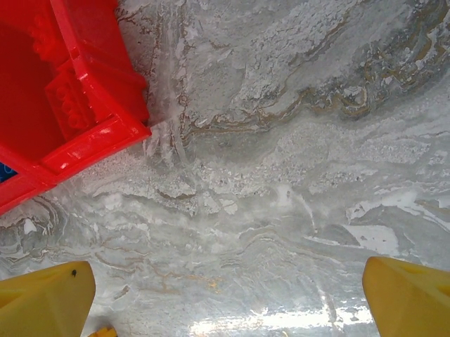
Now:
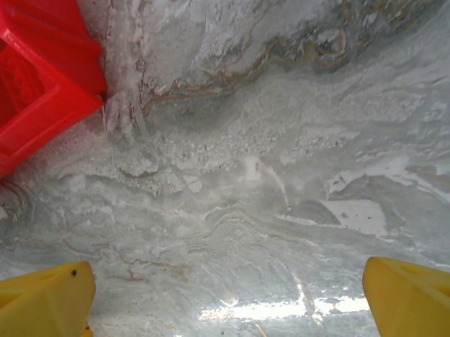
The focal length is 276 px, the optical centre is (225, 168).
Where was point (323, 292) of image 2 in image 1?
[344, 302]
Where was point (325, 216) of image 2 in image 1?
[347, 238]
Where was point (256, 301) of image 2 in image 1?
[284, 311]
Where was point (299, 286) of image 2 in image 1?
[323, 297]
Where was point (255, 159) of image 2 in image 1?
[287, 187]
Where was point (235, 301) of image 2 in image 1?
[265, 311]
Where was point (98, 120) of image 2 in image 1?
[138, 145]
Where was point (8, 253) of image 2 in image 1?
[34, 264]
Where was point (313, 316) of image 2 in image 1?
[335, 323]
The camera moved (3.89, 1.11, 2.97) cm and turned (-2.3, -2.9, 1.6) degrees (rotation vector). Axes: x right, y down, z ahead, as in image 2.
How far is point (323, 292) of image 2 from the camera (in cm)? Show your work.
Same point in image 1: (344, 302)
Lens distortion: small
Corrected for the turn = (344, 302) rotated by (2.3, 2.9, -1.6) degrees = (362, 288)
Parallax in x = 362 − 323 = 39 px
Pixels from centre = 362 − 225 = 137 px
Depth = (focal length × move right − pixels from centre × move ahead) ÷ parallax = (276 × 3.89 − 137 × 2.97) ÷ 39 = (1073.64 − 406.89) ÷ 39 = 666.75 ÷ 39 = 17.1 cm
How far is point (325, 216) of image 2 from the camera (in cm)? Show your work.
Same point in image 1: (347, 238)
Lens distortion: small
Corrected for the turn = (347, 238) rotated by (2.3, 2.9, -1.6) degrees = (365, 224)
Parallax in x = 365 − 325 = 40 px
Pixels from centre = 365 − 225 = 140 px
Depth = (focal length × move right − pixels from centre × move ahead) ÷ parallax = (276 × 3.89 − 140 × 2.97) ÷ 40 = (1073.64 − 415.8) ÷ 40 = 657.84 ÷ 40 = 16.4 cm
